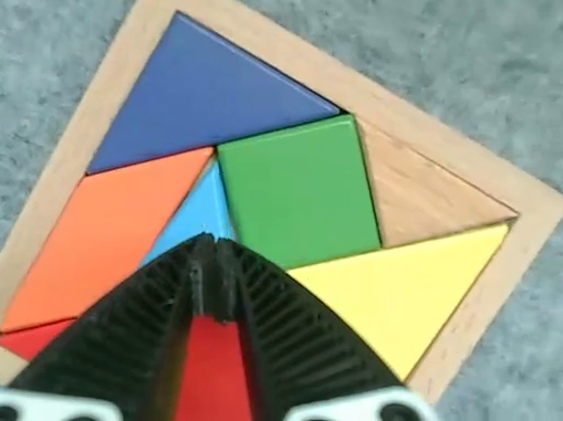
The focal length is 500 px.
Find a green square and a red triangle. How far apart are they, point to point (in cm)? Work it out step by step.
Green square: pixel (296, 183), depth ≈ 12.9 cm
Red triangle: pixel (212, 388), depth ≈ 13.6 cm
Difference across the image ≈ 6.0 cm
Depth difference = 13.6 - 12.9 = 0.7 cm
Distance = √(difference across the image² + depth difference²) = √(6.0² + 0.7²) = 6.0 cm
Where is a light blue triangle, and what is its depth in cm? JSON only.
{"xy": [204, 213], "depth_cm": 13.2}
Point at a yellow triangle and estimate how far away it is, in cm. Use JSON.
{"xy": [395, 294], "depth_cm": 13.1}
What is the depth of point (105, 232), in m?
0.134
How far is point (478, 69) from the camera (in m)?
0.134
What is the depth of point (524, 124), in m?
0.135
